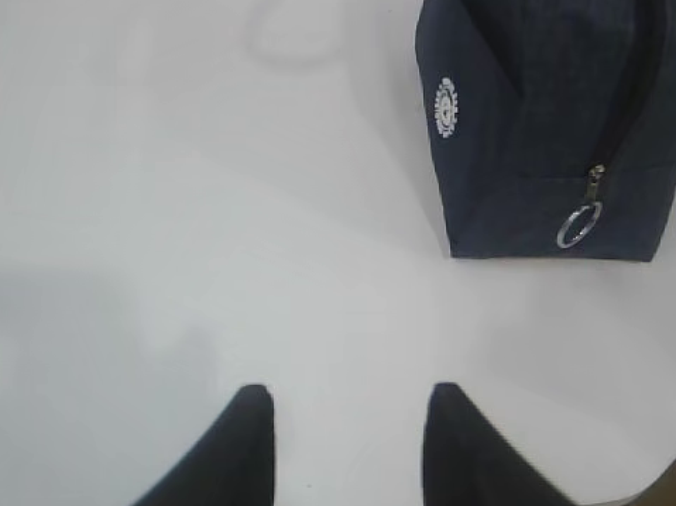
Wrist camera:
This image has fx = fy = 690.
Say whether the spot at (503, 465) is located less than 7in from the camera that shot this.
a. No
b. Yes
b

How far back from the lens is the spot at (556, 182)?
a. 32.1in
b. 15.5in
b

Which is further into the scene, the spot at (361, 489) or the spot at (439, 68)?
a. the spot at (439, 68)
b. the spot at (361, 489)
a

